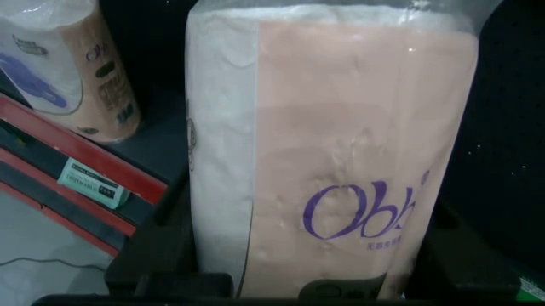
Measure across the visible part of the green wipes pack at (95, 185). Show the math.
True size ~ 17.5 cm
Edge pixels: (63, 170), (125, 200)
Apparent size = sqrt((125 - 63)**2 + (200 - 170)**2) = 69 px
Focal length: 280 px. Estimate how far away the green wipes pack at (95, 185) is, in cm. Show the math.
Depth = focal length * true size / apparent size = 280 * 17.5 / 69 = 71.0 cm
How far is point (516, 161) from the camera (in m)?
0.433
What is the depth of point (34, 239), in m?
1.091
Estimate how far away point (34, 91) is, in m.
0.323
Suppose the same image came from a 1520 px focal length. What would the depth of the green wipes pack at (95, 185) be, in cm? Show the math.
Depth = focal length * true size / apparent size = 1520 * 17.5 / 69 = 385.5 cm
